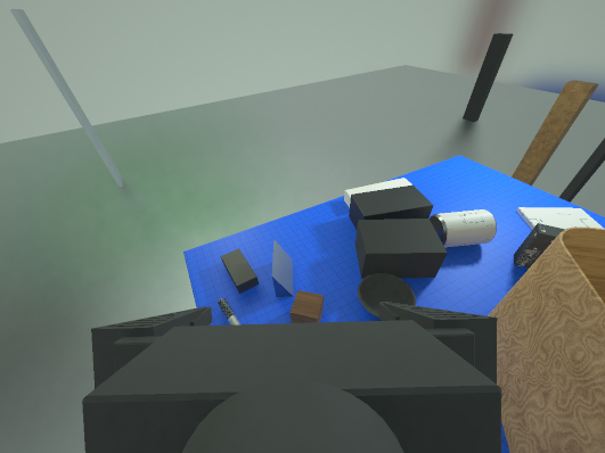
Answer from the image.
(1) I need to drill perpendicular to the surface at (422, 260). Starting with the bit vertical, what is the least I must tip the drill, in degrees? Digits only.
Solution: 90
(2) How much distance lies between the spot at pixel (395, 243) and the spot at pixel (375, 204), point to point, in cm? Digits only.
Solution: 13.3
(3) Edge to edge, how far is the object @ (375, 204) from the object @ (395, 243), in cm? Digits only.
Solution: 1.7
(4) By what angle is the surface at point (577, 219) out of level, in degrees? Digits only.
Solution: 0
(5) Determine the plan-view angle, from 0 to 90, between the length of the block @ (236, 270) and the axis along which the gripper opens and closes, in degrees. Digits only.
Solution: 60
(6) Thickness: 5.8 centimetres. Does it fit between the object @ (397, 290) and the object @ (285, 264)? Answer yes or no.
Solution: yes
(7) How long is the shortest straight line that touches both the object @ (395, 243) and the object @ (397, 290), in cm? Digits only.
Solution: 0.8
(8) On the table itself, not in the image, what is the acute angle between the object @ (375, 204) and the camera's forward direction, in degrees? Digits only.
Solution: 81
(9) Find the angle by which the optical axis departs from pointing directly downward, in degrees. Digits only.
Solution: 50
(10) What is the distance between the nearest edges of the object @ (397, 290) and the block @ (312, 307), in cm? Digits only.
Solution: 6.3
